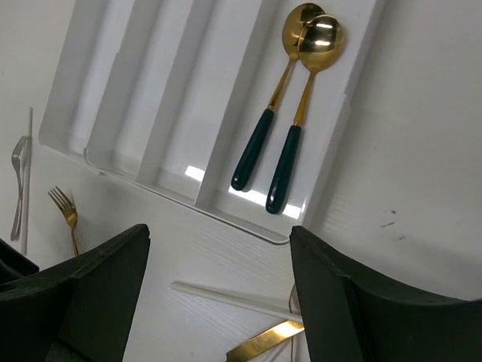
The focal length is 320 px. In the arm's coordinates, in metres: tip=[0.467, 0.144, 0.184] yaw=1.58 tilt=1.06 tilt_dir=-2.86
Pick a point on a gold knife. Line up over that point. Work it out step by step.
Gold knife: at (287, 329)
Going straight down, the gripper lands at: (303, 232)
Error right in the image ≈ -0.017 m
Error up in the image ≈ -0.087 m
Image right, in the arm's axes = (cos(yaw), sin(yaw)) = (cos(1.58), sin(1.58)) = (-0.009, 1.000)
Image up, in the arm's axes = (-sin(yaw), cos(yaw)) = (-1.000, -0.009)
Move = error right × image right + error up × image up = -0.017 × (-0.009, 1.000) + (-0.087) × (-1.000, -0.009) = (0.087, -0.016) m
Goal = tip + move = (0.467, 0.144) + (0.087, -0.016) = (0.554, 0.128) m
Length of the move = √(0.087² + (-0.016)²) = 0.088 m
Already lined up (within 0.02 m)? 0.088 ≥ 0.02, so no
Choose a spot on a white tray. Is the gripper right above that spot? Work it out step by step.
White tray: at (154, 58)
Going straight down, the gripper lands at: (303, 232)
Error right in the image ≈ -0.174 m
Error up in the image ≈ 0.212 m
Image right, in the arm's axes = (cos(yaw), sin(yaw)) = (cos(1.58), sin(1.58)) = (-0.009, 1.000)
Image up, in the arm's axes = (-sin(yaw), cos(yaw)) = (-1.000, -0.009)
Move = error right × image right + error up × image up = -0.174 × (-0.009, 1.000) + 0.212 × (-1.000, -0.009) = (-0.210, -0.176) m
Goal = tip + move = (0.467, 0.144) + (-0.210, -0.176) = (0.257, -0.032) m
Length of the move = √((-0.210)² + (-0.176)²) = 0.274 m
Lined up (within 0.02 m)? 0.274 ≥ 0.02, so no
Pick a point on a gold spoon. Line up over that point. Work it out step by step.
Gold spoon: at (321, 40)
Going straight down, the gripper lands at: (303, 232)
Error right in the image ≈ 0.029 m
Error up in the image ≈ 0.169 m
Image right, in the arm's axes = (cos(yaw), sin(yaw)) = (cos(1.58), sin(1.58)) = (-0.009, 1.000)
Image up, in the arm's axes = (-sin(yaw), cos(yaw)) = (-1.000, -0.009)
Move = error right × image right + error up × image up = 0.029 × (-0.009, 1.000) + 0.169 × (-1.000, -0.009) = (-0.169, 0.027) m
Goal = tip + move = (0.467, 0.144) + (-0.169, 0.027) = (0.298, 0.171) m
Length of the move = √((-0.169)² + 0.027²) = 0.171 m
Already lined up (within 0.02 m)? 0.171 ≥ 0.02, so no
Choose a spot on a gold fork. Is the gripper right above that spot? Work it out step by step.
Gold fork: at (60, 199)
Going straight down, the gripper lands at: (303, 232)
Error right in the image ≈ -0.348 m
Error up in the image ≈ 0.047 m
Image right, in the arm's axes = (cos(yaw), sin(yaw)) = (cos(1.58), sin(1.58)) = (-0.009, 1.000)
Image up, in the arm's axes = (-sin(yaw), cos(yaw)) = (-1.000, -0.009)
Move = error right × image right + error up × image up = -0.348 × (-0.009, 1.000) + 0.047 × (-1.000, -0.009) = (-0.044, -0.348) m
Goal = tip + move = (0.467, 0.144) + (-0.044, -0.348) = (0.423, -0.204) m
Length of the move = √((-0.044)² + (-0.348)²) = 0.351 m
Lined up (within 0.02 m)? 0.351 ≥ 0.02, so no
